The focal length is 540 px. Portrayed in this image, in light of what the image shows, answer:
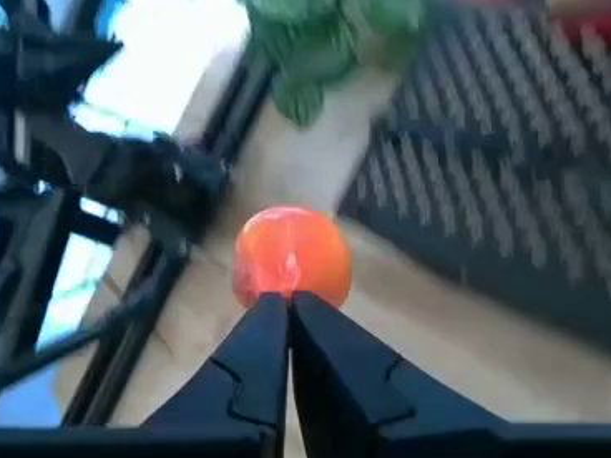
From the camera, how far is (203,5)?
266.1cm

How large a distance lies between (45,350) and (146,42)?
2766mm

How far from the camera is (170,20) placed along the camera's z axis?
113.72 inches

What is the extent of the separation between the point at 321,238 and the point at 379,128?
0.21 m

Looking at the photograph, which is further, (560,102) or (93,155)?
(93,155)

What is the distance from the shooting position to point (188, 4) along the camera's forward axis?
279.5 centimetres

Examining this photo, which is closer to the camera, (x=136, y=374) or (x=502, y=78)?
(x=502, y=78)

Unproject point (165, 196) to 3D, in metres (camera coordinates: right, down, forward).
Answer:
(-0.167, -0.038, 0.622)

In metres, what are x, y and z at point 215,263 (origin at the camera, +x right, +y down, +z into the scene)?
(-0.108, 0.040, 0.626)

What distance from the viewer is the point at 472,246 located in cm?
27.8

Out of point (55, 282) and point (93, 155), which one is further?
point (55, 282)

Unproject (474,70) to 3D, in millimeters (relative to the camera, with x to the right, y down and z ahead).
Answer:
(92, -88, 308)

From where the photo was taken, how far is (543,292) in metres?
0.25

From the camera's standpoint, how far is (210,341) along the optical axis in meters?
0.59

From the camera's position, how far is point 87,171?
21.91 inches

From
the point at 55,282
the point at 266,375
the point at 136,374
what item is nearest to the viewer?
the point at 266,375

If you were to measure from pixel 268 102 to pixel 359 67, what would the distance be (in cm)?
15.5

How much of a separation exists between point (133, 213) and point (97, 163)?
0.08m

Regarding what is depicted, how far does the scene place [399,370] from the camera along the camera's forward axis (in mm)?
73

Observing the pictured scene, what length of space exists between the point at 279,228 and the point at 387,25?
15.43 inches

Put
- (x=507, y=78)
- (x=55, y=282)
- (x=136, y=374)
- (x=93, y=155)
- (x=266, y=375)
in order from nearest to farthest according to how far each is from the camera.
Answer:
(x=266, y=375)
(x=507, y=78)
(x=93, y=155)
(x=136, y=374)
(x=55, y=282)

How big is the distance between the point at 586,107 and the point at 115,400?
0.61 m

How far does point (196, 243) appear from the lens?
64.6cm
